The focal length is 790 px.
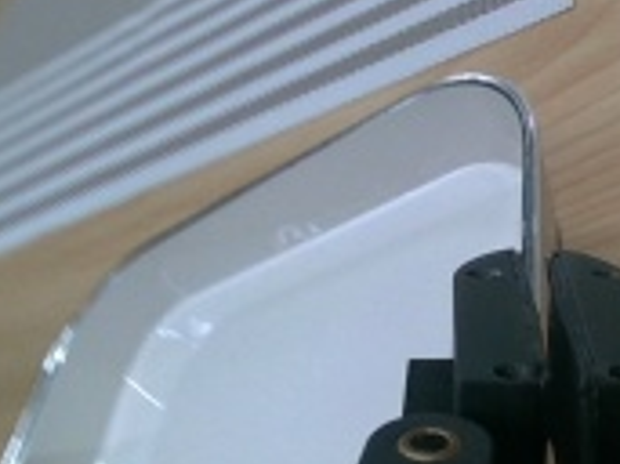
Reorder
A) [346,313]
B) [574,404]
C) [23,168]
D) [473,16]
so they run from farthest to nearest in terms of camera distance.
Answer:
1. [23,168]
2. [473,16]
3. [346,313]
4. [574,404]

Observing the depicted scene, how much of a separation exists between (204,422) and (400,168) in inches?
3.19

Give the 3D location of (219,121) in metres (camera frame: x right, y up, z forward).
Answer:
(-0.032, 0.041, 0.313)

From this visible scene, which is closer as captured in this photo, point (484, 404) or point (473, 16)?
point (484, 404)

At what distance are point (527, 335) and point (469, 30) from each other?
181 millimetres

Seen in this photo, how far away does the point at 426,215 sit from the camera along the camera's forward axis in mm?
183

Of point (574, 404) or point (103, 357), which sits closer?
point (574, 404)

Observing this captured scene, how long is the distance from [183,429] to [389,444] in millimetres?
151

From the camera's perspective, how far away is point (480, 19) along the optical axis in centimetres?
24.3

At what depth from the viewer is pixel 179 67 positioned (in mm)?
369

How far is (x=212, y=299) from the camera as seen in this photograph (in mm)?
229

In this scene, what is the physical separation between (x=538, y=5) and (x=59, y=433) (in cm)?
17.6

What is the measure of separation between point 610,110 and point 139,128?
22.3 cm

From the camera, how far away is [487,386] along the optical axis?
7.2 cm

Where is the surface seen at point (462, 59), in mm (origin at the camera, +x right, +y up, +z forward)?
(46, 52, 236)

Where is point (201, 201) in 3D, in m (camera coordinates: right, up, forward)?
(-0.036, 0.010, 0.287)

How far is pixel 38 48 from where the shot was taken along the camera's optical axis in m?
0.52

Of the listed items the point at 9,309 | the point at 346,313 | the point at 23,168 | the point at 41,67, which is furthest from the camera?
the point at 41,67

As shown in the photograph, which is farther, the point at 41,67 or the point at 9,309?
the point at 41,67

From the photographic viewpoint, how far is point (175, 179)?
0.31m

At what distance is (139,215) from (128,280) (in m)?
0.08

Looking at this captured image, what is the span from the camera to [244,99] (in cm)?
31.1

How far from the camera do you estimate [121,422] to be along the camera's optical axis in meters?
0.22
